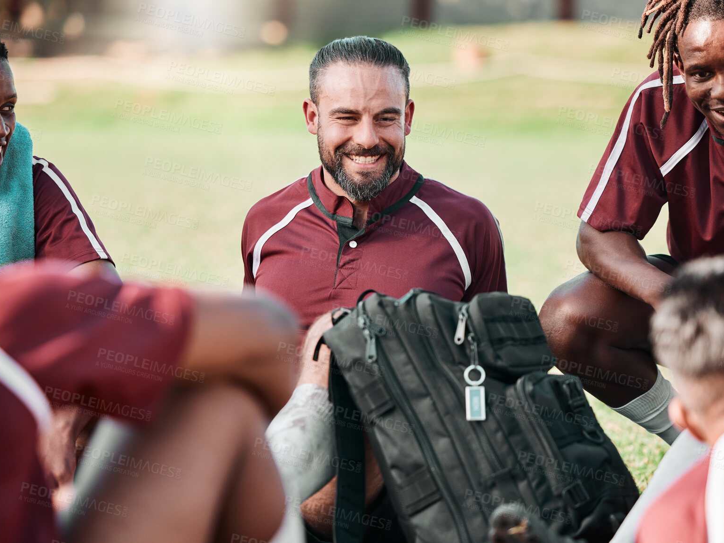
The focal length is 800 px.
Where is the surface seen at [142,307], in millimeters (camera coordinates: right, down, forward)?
(-377, 62, 1361)

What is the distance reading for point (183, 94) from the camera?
20573 millimetres

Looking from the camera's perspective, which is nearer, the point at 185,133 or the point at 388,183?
the point at 388,183

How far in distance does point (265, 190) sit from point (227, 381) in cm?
951

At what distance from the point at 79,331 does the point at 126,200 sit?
9.41 meters

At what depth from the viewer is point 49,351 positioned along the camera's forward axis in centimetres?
125

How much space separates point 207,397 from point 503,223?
7549 millimetres

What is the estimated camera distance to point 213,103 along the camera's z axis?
20.0 metres

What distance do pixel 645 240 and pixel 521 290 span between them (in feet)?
8.44

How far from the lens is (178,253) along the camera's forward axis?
7389 mm

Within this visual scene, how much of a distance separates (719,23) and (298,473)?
6.29 ft

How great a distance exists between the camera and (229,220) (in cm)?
948

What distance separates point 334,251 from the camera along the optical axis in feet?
9.35

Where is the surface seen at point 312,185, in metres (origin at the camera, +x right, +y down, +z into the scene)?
(-0.19, -0.33, 3.03)

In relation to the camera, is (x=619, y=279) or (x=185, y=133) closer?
(x=619, y=279)

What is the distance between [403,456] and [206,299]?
656 millimetres

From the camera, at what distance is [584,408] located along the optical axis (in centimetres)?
197

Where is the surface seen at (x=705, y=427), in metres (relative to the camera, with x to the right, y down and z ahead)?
(0.65, 0.29, 1.51)

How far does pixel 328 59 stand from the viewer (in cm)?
300

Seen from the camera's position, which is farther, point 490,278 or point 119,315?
point 490,278

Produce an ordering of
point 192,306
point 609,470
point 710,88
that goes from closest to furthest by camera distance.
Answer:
point 192,306
point 609,470
point 710,88

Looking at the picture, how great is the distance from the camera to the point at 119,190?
35.8ft

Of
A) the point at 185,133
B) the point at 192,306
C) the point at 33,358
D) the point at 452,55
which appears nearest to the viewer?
the point at 33,358
